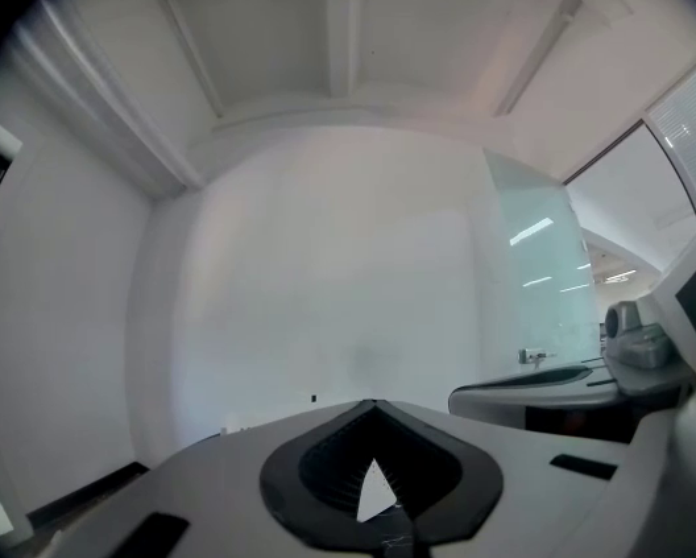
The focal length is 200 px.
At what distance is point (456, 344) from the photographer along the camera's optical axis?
853mm

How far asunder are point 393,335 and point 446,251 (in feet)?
1.73

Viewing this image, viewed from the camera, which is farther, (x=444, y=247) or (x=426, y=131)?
(x=426, y=131)

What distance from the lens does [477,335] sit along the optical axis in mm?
856

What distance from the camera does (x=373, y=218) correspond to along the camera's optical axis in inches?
41.18

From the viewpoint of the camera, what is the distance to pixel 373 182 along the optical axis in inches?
43.62

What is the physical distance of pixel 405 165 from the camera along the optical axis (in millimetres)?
1135

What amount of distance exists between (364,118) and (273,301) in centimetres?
141.2

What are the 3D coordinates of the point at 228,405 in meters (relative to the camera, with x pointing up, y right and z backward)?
(-0.624, -0.629, -0.833)

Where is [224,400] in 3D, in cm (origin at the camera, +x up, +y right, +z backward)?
(-59.9, -65.1, -84.1)

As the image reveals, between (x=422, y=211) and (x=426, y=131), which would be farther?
(x=426, y=131)

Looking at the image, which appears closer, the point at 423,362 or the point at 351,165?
the point at 423,362

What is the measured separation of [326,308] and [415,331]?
442 millimetres

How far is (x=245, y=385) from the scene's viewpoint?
858 mm

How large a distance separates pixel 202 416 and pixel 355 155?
175.5 centimetres

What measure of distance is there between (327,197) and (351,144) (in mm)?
455

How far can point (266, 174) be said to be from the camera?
1171mm

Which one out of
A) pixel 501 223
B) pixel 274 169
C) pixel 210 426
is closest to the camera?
pixel 210 426

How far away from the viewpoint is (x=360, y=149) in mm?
1184

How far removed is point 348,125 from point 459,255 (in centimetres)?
116.3

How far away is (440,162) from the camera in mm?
1135

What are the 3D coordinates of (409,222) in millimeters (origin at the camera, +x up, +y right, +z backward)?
(311, 324, -1032)

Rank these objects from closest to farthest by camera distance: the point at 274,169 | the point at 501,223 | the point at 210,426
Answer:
the point at 210,426 → the point at 501,223 → the point at 274,169
